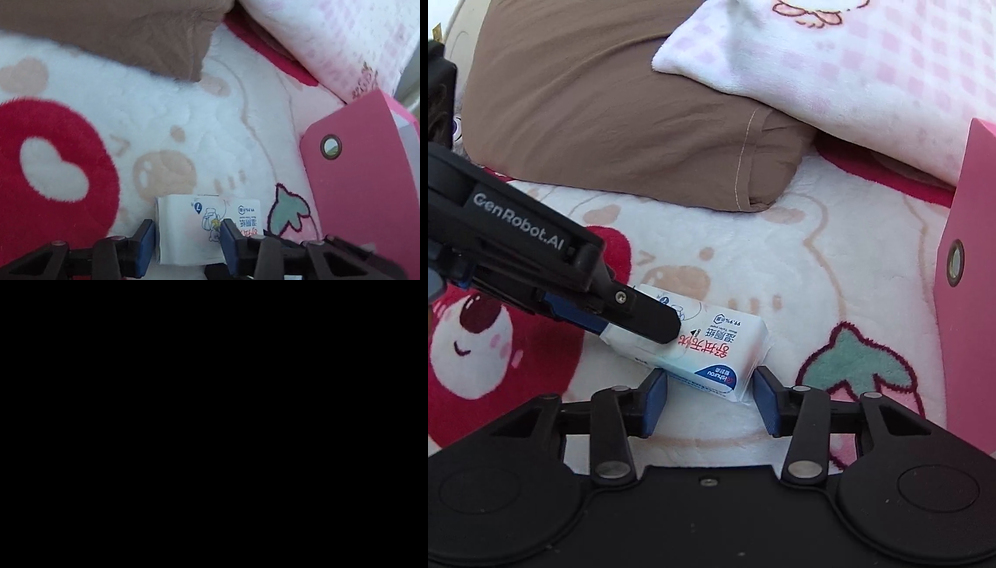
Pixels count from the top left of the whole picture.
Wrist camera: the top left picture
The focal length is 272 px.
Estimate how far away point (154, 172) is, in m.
0.17
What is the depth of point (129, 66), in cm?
18.4
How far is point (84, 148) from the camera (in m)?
0.15
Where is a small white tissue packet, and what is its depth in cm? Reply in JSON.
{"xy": [183, 229], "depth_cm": 14.3}
